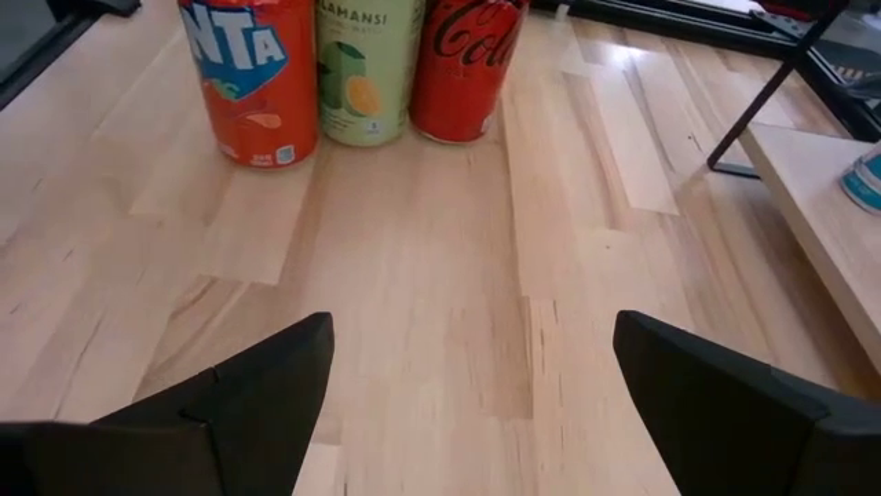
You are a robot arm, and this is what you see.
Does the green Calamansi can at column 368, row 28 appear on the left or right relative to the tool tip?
The green Calamansi can at column 368, row 28? left.

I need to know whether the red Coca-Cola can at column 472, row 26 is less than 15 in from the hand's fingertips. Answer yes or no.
Yes.

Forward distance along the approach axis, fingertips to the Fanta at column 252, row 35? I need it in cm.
Close to 14.2 cm.

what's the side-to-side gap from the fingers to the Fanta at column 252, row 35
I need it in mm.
100 mm to the left, more or less.

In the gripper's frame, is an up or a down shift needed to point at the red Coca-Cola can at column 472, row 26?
In gripper coordinates, pointing straight at the red Coca-Cola can at column 472, row 26 requires the gripper to move up.

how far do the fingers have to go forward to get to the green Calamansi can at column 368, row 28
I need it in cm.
Roughly 17.8 cm.

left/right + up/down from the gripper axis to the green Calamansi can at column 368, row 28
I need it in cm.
Move the gripper 4.9 cm to the left and 8.5 cm up.

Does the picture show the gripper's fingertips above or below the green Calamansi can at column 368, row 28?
The gripper's fingertips appear below the green Calamansi can at column 368, row 28 in the picture.

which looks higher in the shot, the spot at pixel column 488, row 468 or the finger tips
The finger tips are higher in the shot.

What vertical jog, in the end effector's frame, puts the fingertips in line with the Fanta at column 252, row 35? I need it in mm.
The up/down move of the end effector in its own frame that lines it up with the Fanta at column 252, row 35 is 78 mm up.

